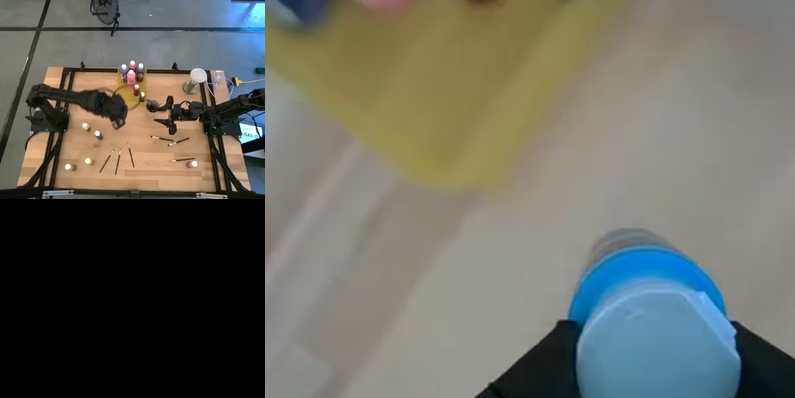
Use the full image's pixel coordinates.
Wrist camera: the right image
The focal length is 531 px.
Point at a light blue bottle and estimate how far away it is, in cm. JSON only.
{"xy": [656, 345], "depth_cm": 8.6}
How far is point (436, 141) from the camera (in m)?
0.334
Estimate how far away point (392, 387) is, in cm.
33.0
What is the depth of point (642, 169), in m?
0.319
